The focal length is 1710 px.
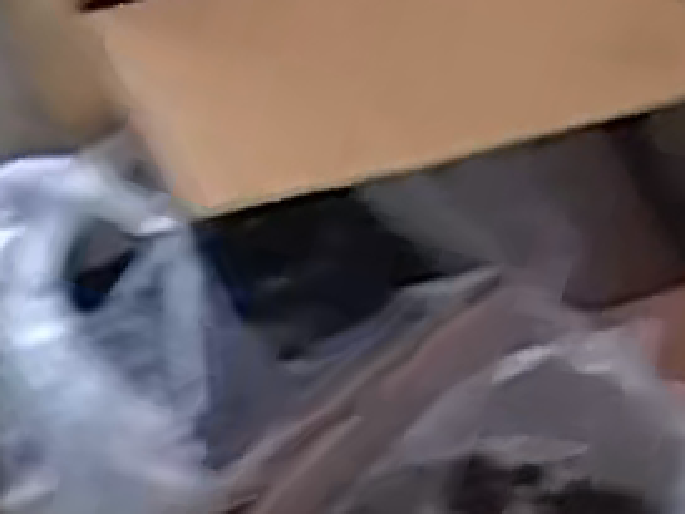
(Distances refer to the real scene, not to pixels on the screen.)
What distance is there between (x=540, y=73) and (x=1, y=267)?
0.844 ft

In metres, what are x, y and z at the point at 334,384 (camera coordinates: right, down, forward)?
(-0.003, 0.057, 0.766)

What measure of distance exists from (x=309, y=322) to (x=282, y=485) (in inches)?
6.03

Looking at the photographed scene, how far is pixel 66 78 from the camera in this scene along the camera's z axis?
2.700 feet

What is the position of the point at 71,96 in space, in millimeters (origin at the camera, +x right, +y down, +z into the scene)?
(-130, -77, 825)

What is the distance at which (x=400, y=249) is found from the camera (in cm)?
88.3

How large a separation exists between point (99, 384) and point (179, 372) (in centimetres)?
3.7

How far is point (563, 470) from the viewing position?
84.1 centimetres

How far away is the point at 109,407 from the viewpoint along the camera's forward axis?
2.389 ft

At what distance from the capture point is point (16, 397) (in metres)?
0.757

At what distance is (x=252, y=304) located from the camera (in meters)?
0.877

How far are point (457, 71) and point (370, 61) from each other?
0.131 feet

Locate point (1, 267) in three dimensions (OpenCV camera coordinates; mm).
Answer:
(-151, 4, 754)

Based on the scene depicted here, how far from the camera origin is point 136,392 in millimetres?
724

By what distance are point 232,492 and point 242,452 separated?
0.022 m

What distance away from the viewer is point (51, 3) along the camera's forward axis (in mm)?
809

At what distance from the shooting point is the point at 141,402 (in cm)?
72.2
